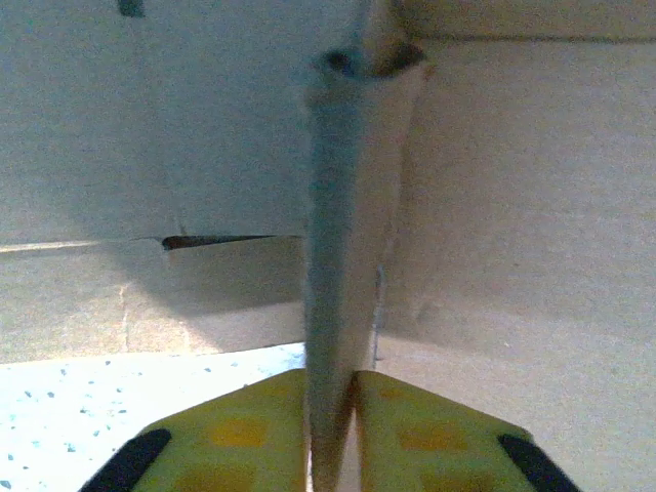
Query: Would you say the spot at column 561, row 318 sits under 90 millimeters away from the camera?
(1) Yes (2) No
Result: 2
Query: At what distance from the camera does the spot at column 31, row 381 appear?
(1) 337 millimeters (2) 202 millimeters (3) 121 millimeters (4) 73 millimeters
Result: 3
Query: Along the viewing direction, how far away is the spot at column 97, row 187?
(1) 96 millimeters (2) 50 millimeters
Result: 1
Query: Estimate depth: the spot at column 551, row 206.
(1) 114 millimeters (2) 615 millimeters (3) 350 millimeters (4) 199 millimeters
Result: 1
